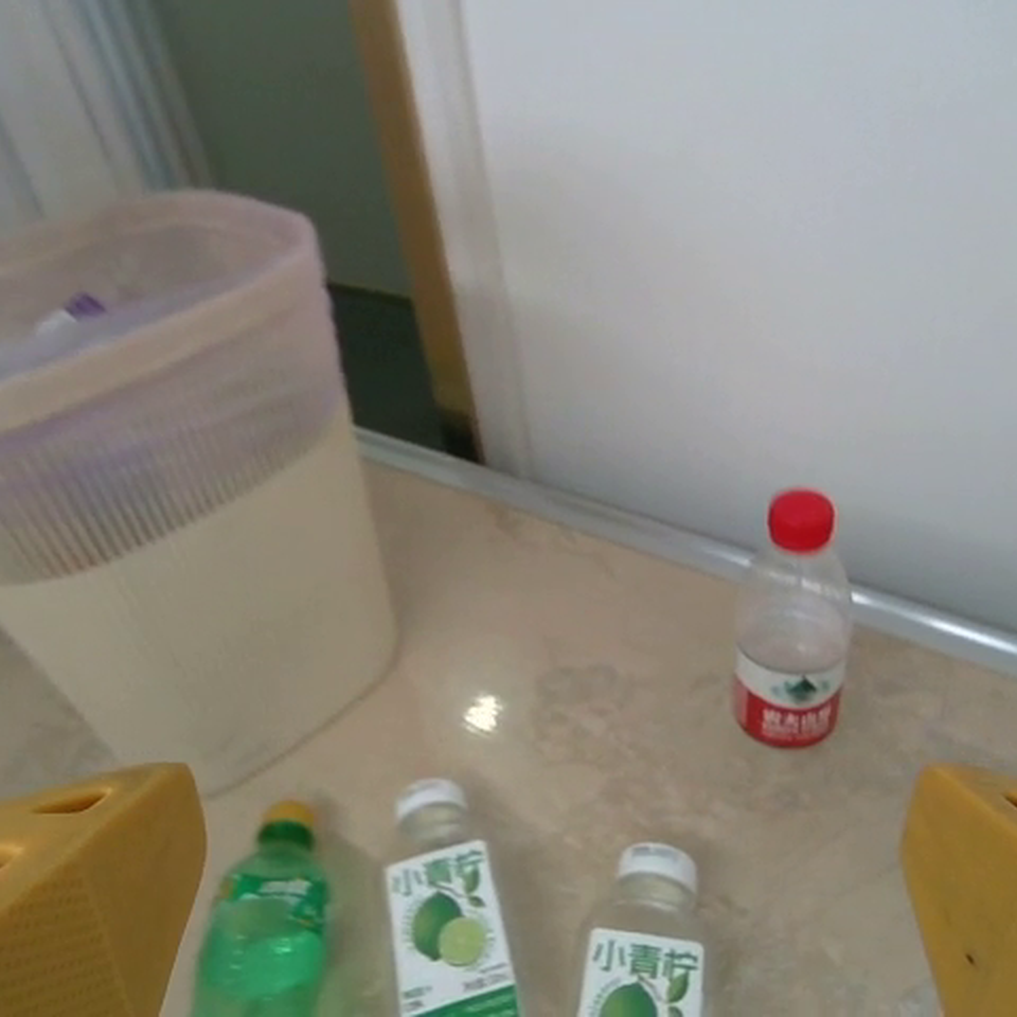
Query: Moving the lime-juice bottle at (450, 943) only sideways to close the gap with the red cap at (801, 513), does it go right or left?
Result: right
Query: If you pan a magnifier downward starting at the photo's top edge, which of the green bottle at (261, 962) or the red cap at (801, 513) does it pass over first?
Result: the red cap
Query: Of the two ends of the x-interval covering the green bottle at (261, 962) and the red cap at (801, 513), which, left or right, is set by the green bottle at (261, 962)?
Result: left
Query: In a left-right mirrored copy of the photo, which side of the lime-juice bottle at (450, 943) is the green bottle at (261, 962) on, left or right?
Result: right
